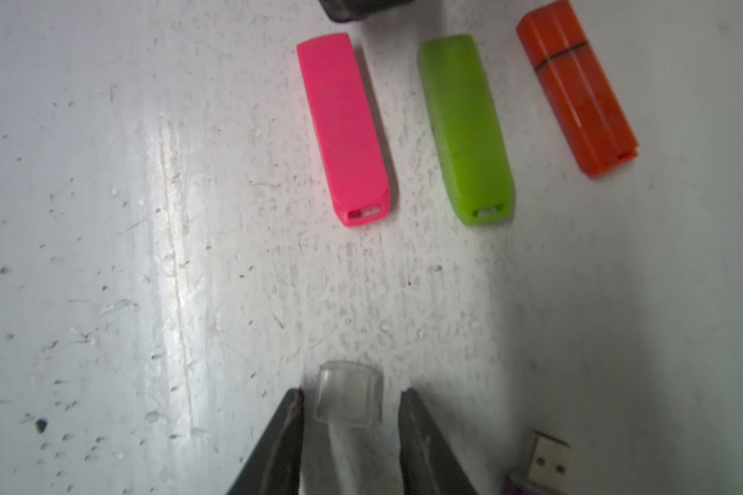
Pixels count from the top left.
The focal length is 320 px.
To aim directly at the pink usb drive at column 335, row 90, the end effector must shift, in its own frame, up.
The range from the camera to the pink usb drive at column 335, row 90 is 9.8cm.
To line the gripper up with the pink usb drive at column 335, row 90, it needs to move 0.6cm to the left.
